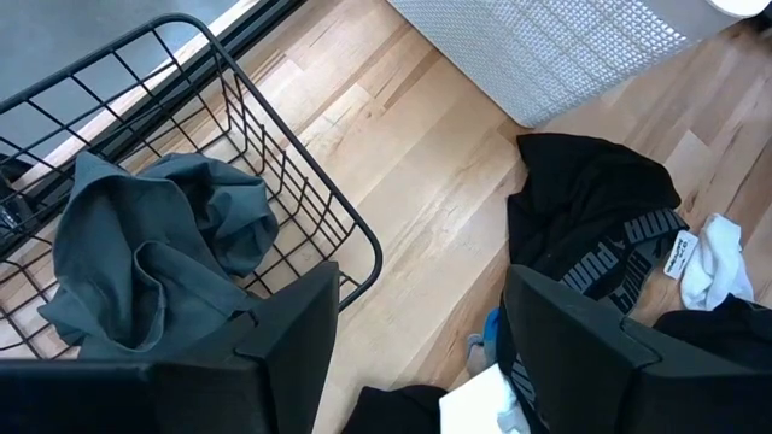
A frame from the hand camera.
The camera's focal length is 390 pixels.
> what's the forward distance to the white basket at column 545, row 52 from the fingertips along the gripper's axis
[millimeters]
245 millimeters
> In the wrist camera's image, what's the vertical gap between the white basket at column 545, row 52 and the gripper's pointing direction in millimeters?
up: 76 millimeters
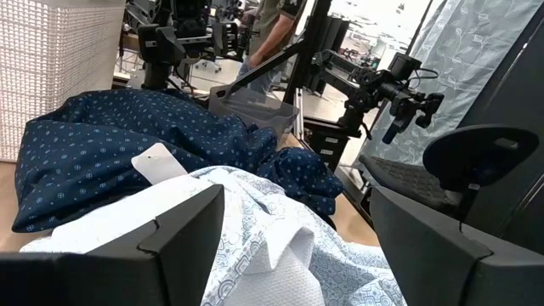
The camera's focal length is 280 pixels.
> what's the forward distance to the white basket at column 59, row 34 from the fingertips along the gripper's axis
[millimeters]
249 millimeters
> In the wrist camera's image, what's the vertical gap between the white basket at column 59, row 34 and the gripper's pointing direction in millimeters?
up: 80 millimeters
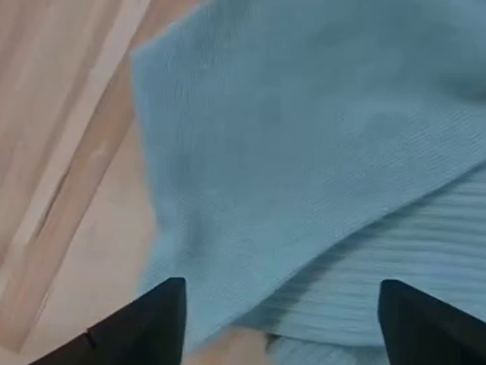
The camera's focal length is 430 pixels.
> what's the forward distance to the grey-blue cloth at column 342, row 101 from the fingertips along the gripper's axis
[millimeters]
51 millimeters
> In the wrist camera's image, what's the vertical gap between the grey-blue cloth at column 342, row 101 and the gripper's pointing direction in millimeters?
up: 46 millimeters
